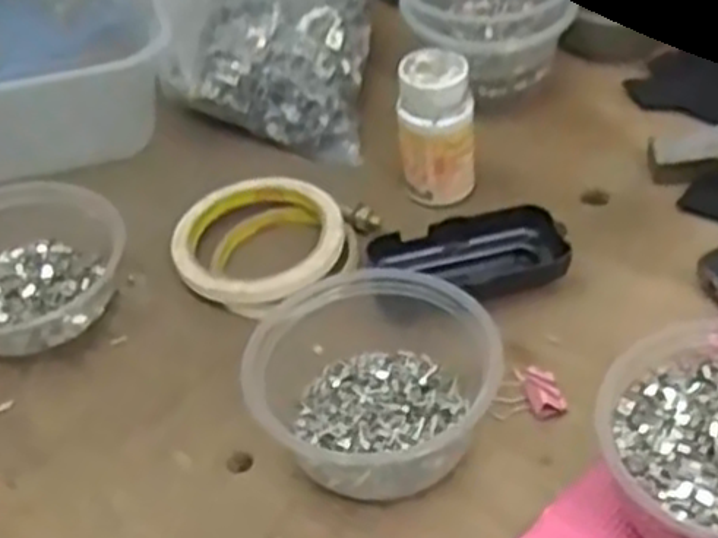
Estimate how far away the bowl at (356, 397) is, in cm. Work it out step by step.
Edges: (240, 373), (504, 373)
Physical span ≈ 12.8 cm
Span in pixels = 504 - 240 = 264 px
Focal length ≈ 990 px
Depth = focal length · physical span / span in pixels = 990 · 12.8 / 264 = 48.0 cm
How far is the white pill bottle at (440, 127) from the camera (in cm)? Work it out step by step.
Edges: (434, 47), (436, 207)
Physical span ≈ 9.4 cm
Span in pixels = √((436 - 434)² + (207 - 47)²) = 160 px
Depth = focal length · physical span / span in pixels = 990 · 9.4 / 160 = 58.2 cm
